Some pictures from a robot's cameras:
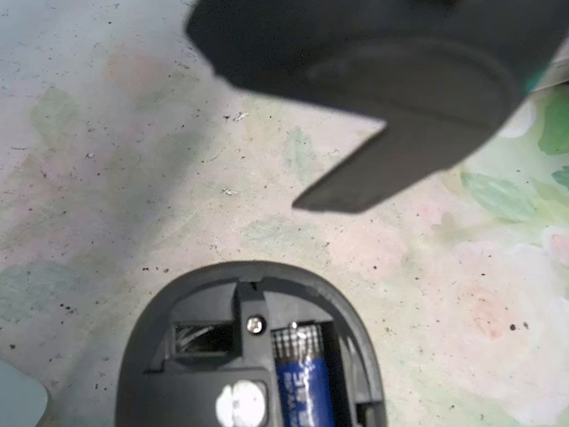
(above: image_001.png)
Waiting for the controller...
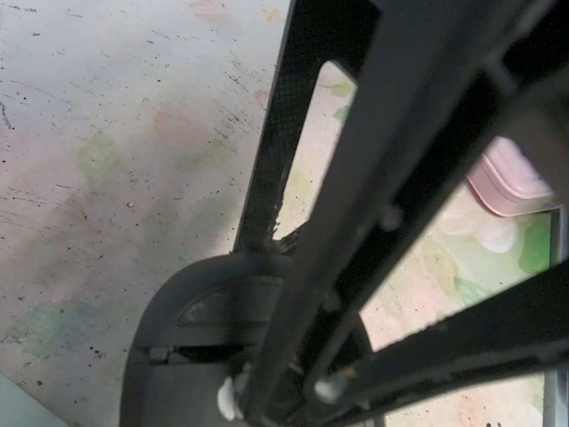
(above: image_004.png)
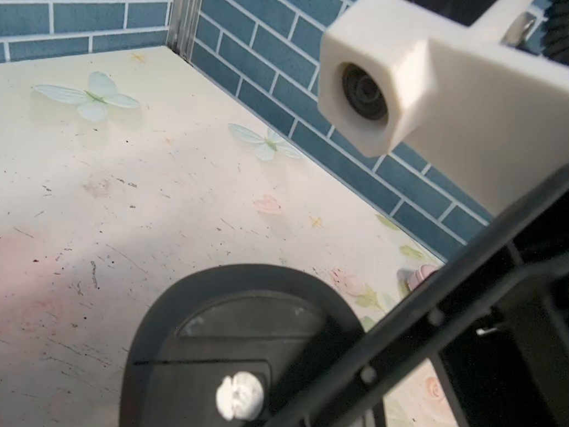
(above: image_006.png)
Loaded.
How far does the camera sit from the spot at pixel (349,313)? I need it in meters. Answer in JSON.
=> {"value_m": 0.078}
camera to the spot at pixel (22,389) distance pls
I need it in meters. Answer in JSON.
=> {"value_m": 0.212}
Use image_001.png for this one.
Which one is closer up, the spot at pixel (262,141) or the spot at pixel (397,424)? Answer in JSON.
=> {"value": "spot at pixel (397,424)"}
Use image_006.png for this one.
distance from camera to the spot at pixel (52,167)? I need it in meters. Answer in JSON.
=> {"value_m": 0.355}
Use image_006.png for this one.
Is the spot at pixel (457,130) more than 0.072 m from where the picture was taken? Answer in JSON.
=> {"value": true}
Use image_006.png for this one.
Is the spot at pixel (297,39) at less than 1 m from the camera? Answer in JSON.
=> {"value": true}
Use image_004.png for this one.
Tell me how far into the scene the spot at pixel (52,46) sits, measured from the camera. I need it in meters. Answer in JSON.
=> {"value_m": 0.301}
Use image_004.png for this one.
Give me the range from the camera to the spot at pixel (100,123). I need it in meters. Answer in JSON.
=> {"value_m": 0.269}
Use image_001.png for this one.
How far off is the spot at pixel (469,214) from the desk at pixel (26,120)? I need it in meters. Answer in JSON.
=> {"value_m": 0.276}
